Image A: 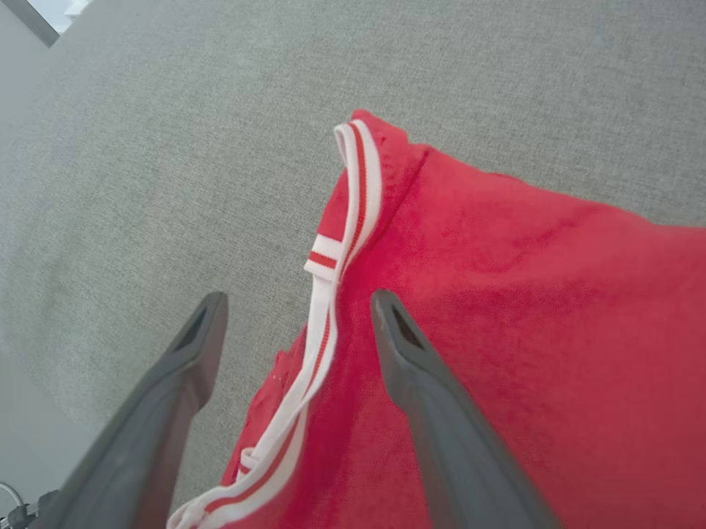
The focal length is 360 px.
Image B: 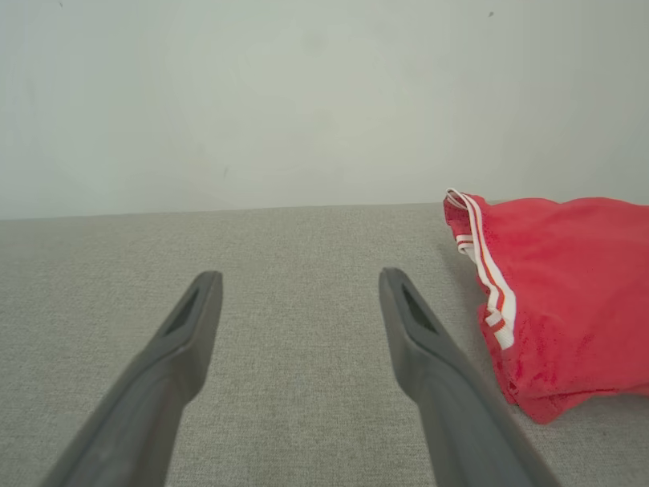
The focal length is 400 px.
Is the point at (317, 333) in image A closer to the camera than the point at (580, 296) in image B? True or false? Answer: true
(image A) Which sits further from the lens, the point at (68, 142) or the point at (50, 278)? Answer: the point at (68, 142)
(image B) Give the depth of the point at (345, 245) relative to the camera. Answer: 15 in
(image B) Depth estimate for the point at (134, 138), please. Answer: 24 in
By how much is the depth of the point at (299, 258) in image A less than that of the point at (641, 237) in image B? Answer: 3 in
